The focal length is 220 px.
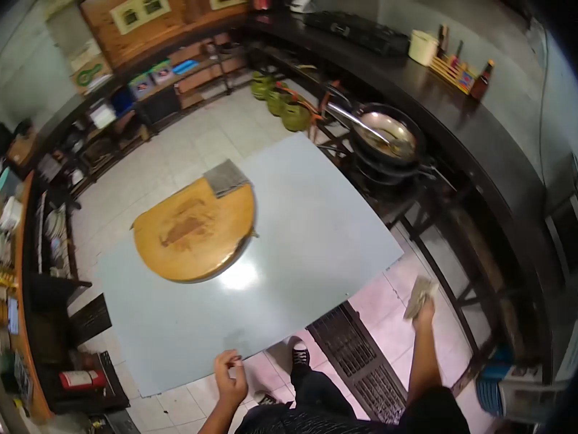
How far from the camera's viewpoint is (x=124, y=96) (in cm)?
136.9

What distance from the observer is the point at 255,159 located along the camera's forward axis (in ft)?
2.33

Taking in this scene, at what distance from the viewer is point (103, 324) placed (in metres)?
1.03

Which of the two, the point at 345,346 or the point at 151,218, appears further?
the point at 345,346

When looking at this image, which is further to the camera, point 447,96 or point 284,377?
point 284,377

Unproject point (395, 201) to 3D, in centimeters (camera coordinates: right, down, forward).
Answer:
(47.4, -7.2, 90.4)

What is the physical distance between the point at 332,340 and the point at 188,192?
3.746 feet

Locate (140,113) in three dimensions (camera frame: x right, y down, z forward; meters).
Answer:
(-1.350, -0.994, 1.557)

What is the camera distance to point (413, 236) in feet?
4.33

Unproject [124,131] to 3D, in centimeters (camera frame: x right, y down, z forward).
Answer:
(-151.3, -83.0, 155.1)

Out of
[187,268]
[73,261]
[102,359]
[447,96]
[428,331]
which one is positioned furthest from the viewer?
[73,261]

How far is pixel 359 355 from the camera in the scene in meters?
1.10

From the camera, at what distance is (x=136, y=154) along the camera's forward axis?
170.3 centimetres

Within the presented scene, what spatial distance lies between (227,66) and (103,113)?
3.987 feet

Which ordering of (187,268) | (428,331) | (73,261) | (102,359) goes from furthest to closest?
(73,261) → (102,359) → (187,268) → (428,331)

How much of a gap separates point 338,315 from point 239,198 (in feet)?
3.14

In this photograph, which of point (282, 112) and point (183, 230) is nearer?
point (183, 230)

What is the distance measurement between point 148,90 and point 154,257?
1.71 metres

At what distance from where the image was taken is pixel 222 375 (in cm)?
37.5

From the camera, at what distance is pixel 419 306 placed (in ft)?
1.63

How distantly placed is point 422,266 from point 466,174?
64.5 centimetres

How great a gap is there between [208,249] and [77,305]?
1.61m

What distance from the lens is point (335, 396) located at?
53.0cm
